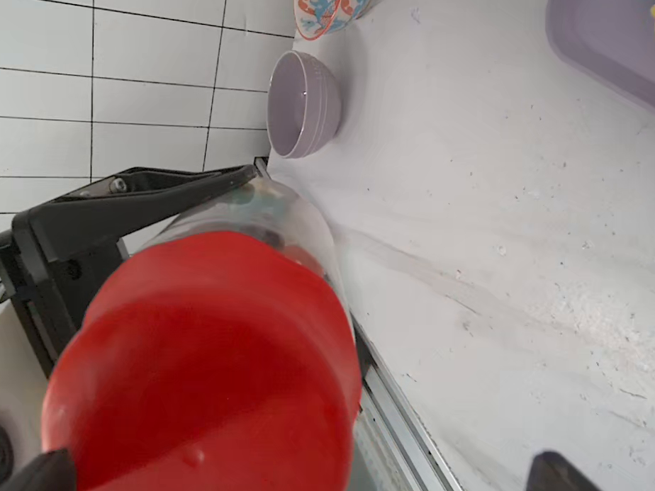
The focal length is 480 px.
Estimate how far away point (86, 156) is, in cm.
68.7
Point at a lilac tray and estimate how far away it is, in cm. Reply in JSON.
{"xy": [604, 39], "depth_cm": 28.3}
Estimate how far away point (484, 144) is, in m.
0.369
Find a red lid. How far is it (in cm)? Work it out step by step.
Position in the image: (202, 399)
Edge pixels: (74, 337), (344, 490)
Size in pixels = √((344 - 74)² + (490 - 337)²) = 310 px
True size ≈ 5.9 cm
Depth = focal length × true size / size in pixels = 480 × 5.9 / 310 = 9.1 cm
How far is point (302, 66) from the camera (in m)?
0.544
